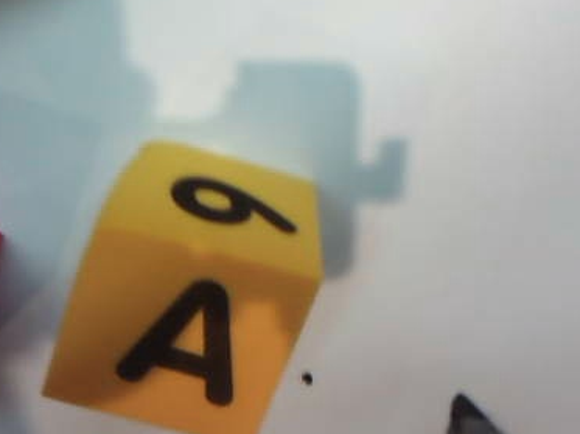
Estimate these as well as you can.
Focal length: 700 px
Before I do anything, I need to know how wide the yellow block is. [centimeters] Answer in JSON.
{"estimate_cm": 4.9}
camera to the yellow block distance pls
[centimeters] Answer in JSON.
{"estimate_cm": 15.2}
